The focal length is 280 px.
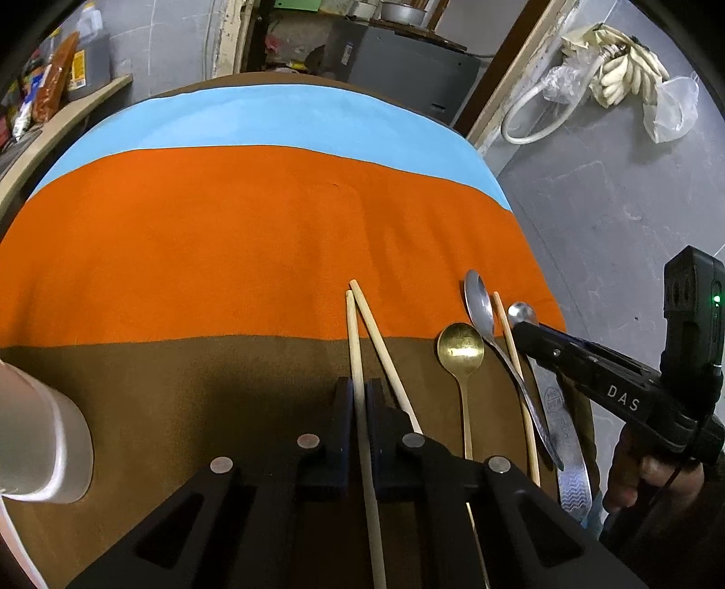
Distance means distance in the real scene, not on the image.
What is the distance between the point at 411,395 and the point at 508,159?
2.941 ft

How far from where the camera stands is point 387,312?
146mm

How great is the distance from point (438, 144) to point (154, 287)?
1.041 ft

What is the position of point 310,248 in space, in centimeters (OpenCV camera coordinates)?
(-2.6, -3.7, 14.8)

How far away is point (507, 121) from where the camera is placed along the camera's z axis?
18.79 inches

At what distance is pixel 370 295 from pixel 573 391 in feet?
0.572

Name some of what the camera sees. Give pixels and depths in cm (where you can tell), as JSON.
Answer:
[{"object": "small steel spoon", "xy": [520, 312], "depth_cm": 18.0}, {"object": "large steel spoon", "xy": [479, 301], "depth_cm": 16.6}, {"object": "beige holder", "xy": [49, 444]}, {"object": "gold spoon", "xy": [460, 349], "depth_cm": 14.3}]

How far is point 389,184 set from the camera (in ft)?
0.655

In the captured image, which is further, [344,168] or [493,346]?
[344,168]

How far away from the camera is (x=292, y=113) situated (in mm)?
208

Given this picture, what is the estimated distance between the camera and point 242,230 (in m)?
0.139

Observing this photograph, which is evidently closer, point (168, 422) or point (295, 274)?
point (168, 422)

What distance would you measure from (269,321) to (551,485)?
19.7 cm

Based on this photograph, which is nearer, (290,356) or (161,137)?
(290,356)

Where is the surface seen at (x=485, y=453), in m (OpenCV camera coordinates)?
(0.066, 0.072, 0.123)

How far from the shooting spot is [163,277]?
11.4cm

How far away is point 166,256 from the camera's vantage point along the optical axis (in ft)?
0.390

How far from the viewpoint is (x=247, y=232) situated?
0.140 m
